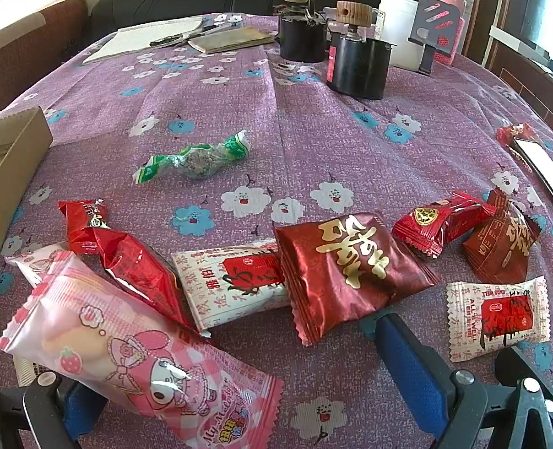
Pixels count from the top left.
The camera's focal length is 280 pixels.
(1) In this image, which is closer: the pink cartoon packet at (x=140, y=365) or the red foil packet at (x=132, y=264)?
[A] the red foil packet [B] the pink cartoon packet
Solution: [B]
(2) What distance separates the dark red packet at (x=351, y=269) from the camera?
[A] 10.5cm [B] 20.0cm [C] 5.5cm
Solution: [A]
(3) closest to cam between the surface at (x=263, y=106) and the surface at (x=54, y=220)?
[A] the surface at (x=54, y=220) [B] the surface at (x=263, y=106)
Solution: [A]
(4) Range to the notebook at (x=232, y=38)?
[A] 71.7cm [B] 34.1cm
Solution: [B]
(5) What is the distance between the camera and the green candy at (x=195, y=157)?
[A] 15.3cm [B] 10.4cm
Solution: [A]
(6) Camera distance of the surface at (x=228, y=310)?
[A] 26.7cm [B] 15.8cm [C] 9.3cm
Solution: [C]
